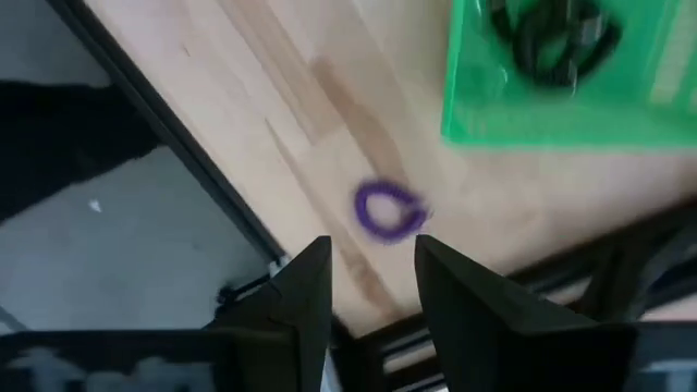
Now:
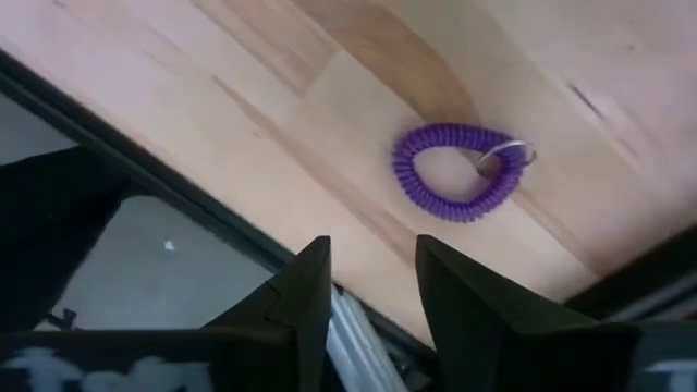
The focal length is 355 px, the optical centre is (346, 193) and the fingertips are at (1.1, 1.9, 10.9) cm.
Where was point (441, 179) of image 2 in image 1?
[379, 215]
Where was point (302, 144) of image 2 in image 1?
[304, 172]
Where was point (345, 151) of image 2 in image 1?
[329, 184]
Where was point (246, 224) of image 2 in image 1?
[246, 207]
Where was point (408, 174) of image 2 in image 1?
[362, 208]
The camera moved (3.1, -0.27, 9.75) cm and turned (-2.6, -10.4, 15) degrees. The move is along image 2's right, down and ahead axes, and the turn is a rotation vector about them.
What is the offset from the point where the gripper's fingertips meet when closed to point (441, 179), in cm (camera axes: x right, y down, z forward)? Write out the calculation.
In image 1: (379, 215)
Lens distortion: small
Without the rotation = (379, 215) rotated by (2.6, 10.4, -15) degrees = (448, 181)
Disparity in x = 448 - 441 = 7 px, too small to triangulate
Estimated depth ≈ 15.7 cm
Right of the camera = (x - centre x) × depth / focal length = (441 - 346) × 15.7 / 355 = 4.2 cm
Down from the camera = (y - centre y) × depth / focal length = (179 - 193) × 15.7 / 355 = -0.6 cm
From the fingertips = (right, down, depth) - fingertips = (4.2, -0.6, 15.7) - (1.1, 1.9, 10.9) = (3.1, -2.5, 4.8) cm
Would closing now pinch that exact spot? no
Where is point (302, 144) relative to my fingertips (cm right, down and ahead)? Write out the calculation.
In image 1: (304, 172)
Lens distortion: small
Without the rotation = (304, 172) rotated by (2.6, 10.4, -15) degrees = (362, 159)
Disparity in x = 362 - 302 = 60 px
Pixels from centre = 362 - 346 = 16 px
Depth = (focal length × move right - pixels from centre × move ahead) / disparity = (355 × 3.1 - 16 × 9.75) / 60 = (1100.5 - 156) / 60 = 944.5 / 60 = 15.7 cm
Right of the camera = (x - centre x) × depth / focal length = (302 - 346) × 15.7 / 355 = -1.9 cm
Down from the camera = (y - centre y) × depth / focal length = (144 - 193) × 15.7 / 355 = -2.2 cm
From the fingertips = (right, down, depth) - fingertips = (-1.9, -2.2, 15.7) - (1.1, 1.9, 10.9) = (-3.0, -4.1, 4.8) cm
Would closing now pinch that exact spot? no
